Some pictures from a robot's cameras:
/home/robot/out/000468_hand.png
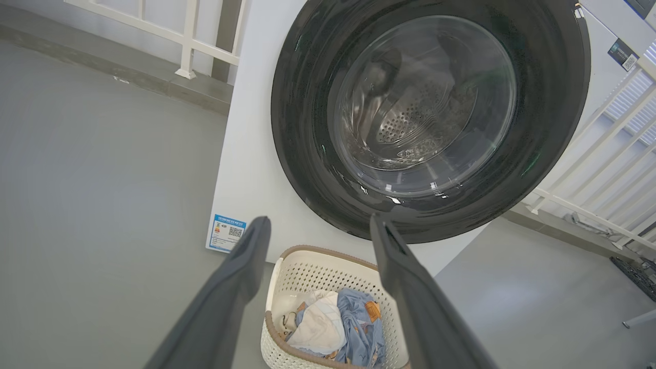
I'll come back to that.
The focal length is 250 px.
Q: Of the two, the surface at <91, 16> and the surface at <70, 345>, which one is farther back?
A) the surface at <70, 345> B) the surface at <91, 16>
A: B
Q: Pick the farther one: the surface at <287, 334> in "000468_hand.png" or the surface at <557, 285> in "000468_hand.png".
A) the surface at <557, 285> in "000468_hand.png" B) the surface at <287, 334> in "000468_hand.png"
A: A
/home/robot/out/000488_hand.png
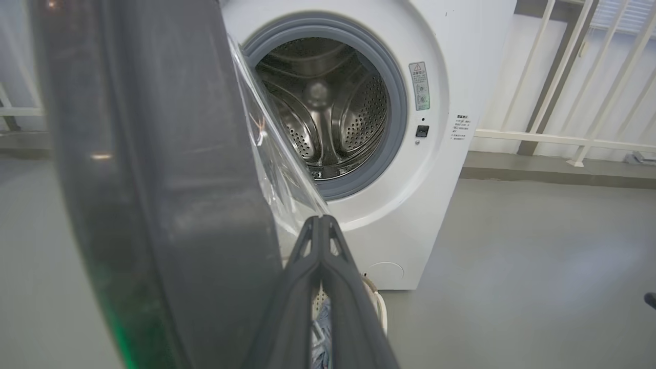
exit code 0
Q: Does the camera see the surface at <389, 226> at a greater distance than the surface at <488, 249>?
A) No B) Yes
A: A
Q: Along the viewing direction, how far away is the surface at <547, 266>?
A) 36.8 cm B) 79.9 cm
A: B
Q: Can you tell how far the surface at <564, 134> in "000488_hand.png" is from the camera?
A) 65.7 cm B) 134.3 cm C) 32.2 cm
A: B
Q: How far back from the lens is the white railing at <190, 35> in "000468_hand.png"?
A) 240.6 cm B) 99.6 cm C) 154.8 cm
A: B
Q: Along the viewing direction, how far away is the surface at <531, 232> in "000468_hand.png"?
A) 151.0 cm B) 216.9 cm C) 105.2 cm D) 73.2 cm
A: A
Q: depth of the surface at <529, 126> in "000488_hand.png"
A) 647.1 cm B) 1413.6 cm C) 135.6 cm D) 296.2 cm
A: C
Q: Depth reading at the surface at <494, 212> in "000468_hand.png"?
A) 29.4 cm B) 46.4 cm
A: B
